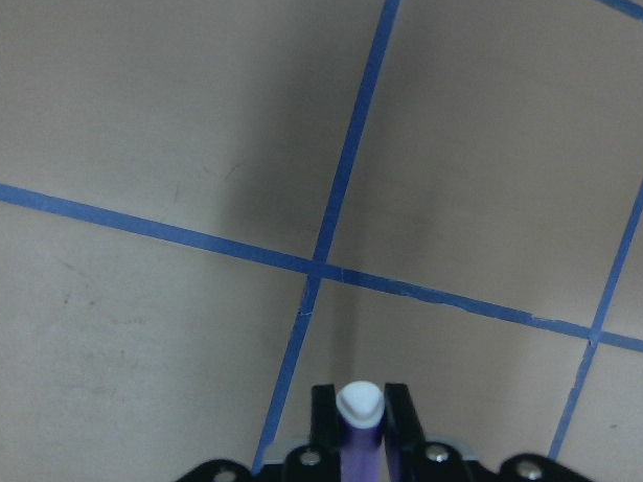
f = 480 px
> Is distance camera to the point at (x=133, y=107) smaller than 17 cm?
Nope.
